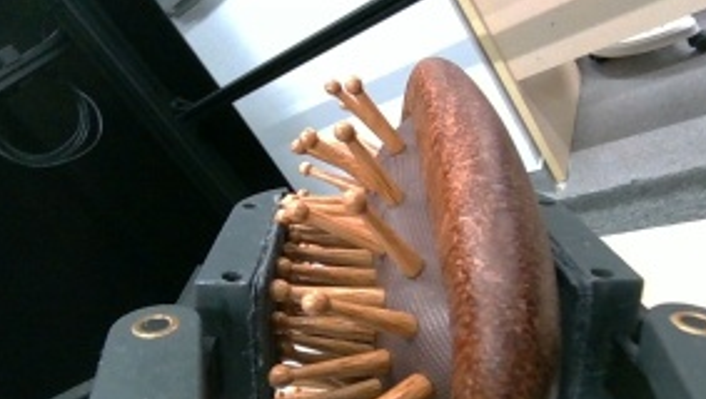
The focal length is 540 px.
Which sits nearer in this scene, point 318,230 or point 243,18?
point 318,230

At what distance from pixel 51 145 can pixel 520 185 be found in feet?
4.79

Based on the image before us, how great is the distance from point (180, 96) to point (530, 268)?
4.691ft

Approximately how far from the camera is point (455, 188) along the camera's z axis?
79 millimetres

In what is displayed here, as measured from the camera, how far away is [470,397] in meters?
0.07

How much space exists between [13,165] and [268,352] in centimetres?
140.2

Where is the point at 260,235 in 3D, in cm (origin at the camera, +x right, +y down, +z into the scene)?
(-1.6, 0.6, 9.4)

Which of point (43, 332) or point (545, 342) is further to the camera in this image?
point (43, 332)

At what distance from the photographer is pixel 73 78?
135.0 cm

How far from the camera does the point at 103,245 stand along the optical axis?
135.8cm

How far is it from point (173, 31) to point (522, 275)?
1.39 m

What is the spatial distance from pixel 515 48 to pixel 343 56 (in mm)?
436

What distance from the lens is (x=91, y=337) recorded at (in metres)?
1.31

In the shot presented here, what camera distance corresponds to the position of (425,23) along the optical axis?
1.30 metres

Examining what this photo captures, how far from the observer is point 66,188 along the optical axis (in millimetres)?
1320

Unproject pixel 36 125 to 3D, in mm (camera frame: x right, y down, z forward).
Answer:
(-766, -178, 1296)

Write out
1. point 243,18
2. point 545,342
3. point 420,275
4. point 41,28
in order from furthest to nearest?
point 243,18 → point 41,28 → point 420,275 → point 545,342

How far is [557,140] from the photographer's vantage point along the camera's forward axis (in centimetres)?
147.8

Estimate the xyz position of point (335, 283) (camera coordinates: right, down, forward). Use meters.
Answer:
(-0.003, 0.015, 0.098)

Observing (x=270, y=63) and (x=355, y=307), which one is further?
(x=270, y=63)

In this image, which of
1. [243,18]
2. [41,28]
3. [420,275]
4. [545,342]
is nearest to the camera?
[545,342]

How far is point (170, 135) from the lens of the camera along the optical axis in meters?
1.39

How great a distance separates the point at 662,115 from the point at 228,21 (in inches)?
46.55
